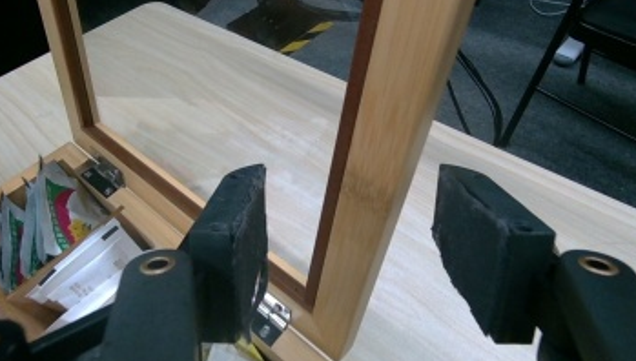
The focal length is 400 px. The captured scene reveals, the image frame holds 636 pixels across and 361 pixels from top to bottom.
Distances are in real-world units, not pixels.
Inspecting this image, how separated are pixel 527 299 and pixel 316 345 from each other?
0.13 meters

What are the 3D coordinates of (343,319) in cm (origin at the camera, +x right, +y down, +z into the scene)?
(1.0, 5.5, 15.8)

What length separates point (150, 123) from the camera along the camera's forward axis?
215 mm

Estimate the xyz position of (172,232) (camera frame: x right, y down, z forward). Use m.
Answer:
(-0.080, 0.028, 0.218)

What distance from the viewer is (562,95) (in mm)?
1281

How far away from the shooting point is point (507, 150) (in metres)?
1.16

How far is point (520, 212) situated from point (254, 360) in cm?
16.7

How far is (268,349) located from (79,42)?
0.20 metres

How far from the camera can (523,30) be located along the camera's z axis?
59.51 inches

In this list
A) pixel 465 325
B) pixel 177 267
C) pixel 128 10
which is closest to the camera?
pixel 177 267

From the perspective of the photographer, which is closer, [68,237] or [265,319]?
[265,319]

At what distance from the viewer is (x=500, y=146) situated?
1.16 meters

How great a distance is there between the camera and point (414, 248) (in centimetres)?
28.7

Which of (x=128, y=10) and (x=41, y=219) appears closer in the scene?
(x=128, y=10)

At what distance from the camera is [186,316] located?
0.06 metres

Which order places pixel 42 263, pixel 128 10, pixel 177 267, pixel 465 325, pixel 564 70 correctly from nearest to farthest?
pixel 177 267, pixel 128 10, pixel 42 263, pixel 465 325, pixel 564 70

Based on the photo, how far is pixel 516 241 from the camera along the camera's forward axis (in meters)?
0.07

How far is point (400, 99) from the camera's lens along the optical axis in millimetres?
102

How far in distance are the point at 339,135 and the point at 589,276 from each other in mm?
75

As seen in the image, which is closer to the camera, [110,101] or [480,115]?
[110,101]

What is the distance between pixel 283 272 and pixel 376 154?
90 millimetres

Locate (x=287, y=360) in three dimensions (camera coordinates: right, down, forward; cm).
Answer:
(-1.4, 7.8, 17.5)

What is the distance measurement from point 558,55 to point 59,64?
154.9cm
